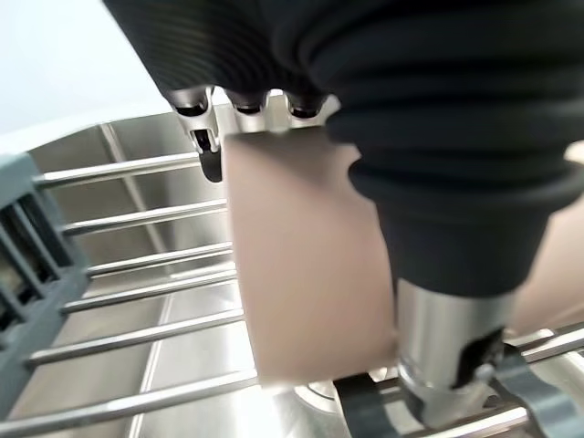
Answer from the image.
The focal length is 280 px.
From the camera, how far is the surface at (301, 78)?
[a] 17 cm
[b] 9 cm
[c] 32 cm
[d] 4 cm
[b]

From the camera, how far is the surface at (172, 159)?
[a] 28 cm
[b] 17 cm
[b]

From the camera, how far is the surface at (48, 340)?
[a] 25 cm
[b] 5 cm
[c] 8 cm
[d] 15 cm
[d]

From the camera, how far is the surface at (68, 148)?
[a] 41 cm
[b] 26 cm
[b]

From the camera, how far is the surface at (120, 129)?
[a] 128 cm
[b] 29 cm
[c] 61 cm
[b]

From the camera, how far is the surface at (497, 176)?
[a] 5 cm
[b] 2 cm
[a]

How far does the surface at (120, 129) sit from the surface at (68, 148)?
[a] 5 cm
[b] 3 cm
[a]

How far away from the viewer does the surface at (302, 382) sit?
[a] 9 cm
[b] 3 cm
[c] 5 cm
[a]

